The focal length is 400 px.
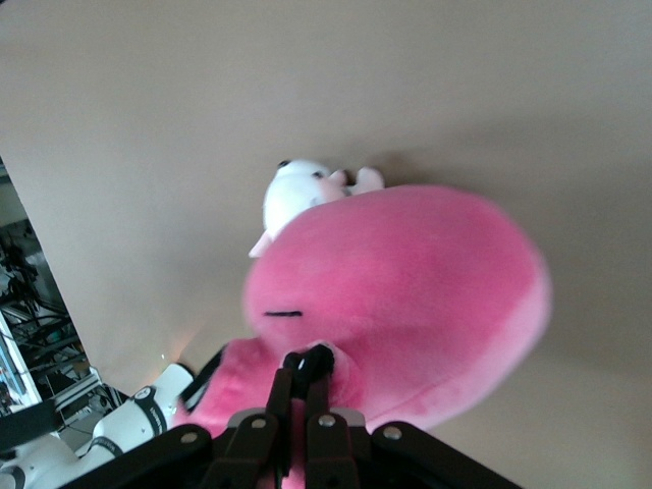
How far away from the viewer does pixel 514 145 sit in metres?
0.44

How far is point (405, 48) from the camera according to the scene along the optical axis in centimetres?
46.7

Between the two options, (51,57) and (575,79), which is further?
(51,57)

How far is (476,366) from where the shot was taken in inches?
7.53

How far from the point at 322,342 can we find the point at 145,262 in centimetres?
95.3

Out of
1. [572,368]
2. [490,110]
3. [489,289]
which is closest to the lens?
[489,289]

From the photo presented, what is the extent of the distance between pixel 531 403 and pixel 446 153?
36.4 centimetres

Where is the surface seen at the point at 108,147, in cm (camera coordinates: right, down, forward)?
(-51.0, -22.9, 90.6)

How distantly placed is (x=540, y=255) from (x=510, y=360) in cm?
31.3

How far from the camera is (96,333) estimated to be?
54.51 inches

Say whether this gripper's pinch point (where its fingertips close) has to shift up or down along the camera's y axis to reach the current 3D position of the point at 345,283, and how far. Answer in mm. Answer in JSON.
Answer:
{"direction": "up", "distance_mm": 40}

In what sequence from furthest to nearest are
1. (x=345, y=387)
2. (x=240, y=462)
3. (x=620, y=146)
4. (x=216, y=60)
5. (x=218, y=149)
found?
(x=218, y=149) → (x=216, y=60) → (x=620, y=146) → (x=345, y=387) → (x=240, y=462)

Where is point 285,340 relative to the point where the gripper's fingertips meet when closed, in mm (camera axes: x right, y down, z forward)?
(-11, -12, 34)

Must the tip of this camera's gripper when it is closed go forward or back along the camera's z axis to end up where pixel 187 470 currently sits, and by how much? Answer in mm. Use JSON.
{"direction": "back", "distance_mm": 60}

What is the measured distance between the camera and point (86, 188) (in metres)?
1.04

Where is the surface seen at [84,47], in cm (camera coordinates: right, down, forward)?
(-51.6, -41.9, 82.3)

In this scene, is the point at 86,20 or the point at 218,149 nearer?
the point at 218,149

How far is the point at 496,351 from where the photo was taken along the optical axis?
198 mm

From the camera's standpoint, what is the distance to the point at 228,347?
200 mm

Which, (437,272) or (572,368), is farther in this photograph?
(572,368)

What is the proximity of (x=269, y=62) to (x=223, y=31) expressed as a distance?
0.330ft

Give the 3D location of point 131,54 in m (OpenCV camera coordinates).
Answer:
(-0.375, -0.366, 0.746)

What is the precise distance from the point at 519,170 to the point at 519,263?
262mm

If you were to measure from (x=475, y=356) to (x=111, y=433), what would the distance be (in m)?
0.98

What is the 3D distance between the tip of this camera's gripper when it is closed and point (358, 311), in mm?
51

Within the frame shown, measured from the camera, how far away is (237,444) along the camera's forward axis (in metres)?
0.11

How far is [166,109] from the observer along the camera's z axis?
29.35 inches
